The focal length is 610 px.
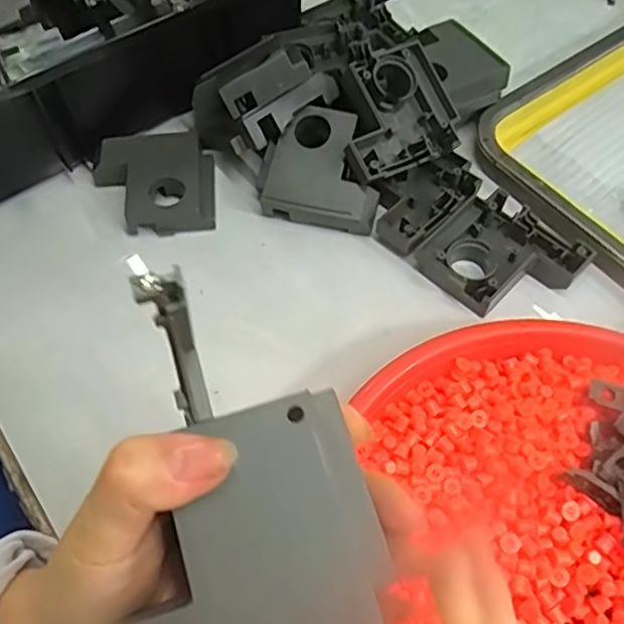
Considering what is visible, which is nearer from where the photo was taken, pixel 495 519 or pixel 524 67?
pixel 495 519

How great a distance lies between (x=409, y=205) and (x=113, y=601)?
1.025 feet

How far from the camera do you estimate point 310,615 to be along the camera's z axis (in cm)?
16.6

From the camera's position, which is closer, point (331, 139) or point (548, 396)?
point (548, 396)

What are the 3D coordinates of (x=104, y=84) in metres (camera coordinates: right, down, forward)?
(-0.143, -0.157, 0.422)

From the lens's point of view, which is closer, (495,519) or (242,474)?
(242,474)

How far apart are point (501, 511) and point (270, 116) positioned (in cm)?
27.3

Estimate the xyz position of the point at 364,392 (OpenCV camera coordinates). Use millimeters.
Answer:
(27, 42, 319)

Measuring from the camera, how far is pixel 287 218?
1.357 ft

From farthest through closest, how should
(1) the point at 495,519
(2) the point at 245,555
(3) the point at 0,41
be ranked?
(3) the point at 0,41 → (1) the point at 495,519 → (2) the point at 245,555

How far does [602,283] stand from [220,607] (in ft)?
1.043

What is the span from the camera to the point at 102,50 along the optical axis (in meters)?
0.377

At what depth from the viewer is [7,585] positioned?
215mm

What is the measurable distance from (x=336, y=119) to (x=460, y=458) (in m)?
0.231

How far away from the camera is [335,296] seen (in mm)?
391

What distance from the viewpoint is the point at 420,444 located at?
0.311 meters

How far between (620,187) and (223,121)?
0.923 ft

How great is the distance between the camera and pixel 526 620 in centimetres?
27.2

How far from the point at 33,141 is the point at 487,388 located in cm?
32.6

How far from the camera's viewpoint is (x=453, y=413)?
320 mm

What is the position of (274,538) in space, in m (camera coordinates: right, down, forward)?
(-0.011, 0.064, 0.172)

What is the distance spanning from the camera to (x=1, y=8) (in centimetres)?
39.9

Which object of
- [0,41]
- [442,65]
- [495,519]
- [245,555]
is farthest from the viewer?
[442,65]
